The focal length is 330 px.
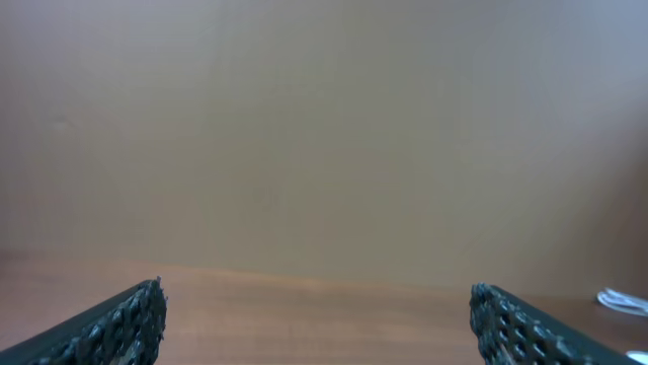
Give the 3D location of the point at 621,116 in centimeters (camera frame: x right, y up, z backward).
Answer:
(62.7, 14.2, -68.7)

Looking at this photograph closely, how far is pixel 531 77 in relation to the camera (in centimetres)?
64.1

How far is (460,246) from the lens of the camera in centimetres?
70.9

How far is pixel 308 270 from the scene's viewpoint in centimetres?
67.5

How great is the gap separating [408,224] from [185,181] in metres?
0.446

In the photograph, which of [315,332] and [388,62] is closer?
[315,332]

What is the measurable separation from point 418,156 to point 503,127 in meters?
0.185

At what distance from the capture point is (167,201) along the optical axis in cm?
60.9

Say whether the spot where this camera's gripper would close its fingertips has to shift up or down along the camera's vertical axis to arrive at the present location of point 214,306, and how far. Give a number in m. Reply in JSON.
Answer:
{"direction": "down", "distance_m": 0.167}

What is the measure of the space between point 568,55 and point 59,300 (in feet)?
3.236

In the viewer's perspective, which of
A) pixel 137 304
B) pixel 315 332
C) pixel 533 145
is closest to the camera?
pixel 137 304

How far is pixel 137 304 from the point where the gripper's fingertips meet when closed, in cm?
4.8

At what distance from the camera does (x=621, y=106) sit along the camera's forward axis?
0.681m

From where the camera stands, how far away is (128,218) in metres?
0.607

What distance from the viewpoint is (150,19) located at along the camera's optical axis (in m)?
0.534

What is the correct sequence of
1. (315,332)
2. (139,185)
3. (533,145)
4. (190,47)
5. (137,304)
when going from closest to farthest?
(137,304) → (315,332) → (190,47) → (139,185) → (533,145)

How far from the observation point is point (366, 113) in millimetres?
616

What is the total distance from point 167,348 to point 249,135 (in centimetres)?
35.6

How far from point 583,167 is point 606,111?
0.124 meters

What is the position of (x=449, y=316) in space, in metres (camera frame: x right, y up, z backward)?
(0.234, -0.251, -0.615)

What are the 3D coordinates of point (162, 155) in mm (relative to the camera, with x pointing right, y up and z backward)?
(-292, 50, -589)

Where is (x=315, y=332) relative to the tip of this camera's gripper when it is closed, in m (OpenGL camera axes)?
(-0.014, -0.197, -0.412)

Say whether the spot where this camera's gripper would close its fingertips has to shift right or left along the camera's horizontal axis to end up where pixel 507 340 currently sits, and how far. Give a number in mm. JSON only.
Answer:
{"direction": "right", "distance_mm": 47}

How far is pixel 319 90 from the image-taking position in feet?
1.955

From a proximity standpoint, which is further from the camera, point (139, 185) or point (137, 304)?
point (139, 185)

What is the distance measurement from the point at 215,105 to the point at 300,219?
10.36 inches

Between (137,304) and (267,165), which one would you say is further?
(267,165)
